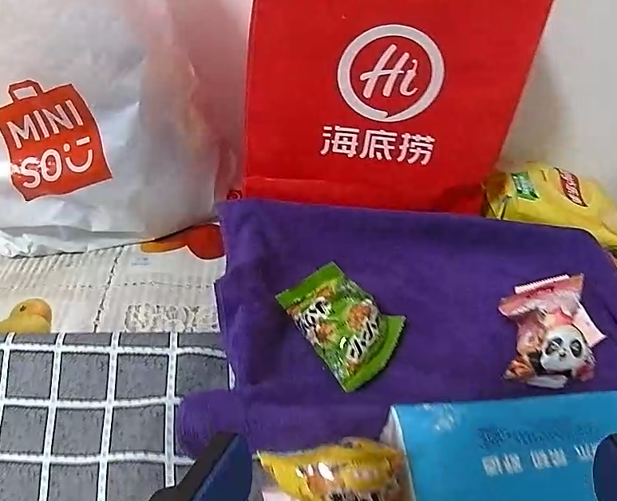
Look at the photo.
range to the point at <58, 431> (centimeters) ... 27.0
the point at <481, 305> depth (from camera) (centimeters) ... 38.4
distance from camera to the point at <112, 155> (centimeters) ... 34.9
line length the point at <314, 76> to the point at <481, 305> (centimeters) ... 23.0
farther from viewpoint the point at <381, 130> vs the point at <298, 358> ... point at <381, 130>
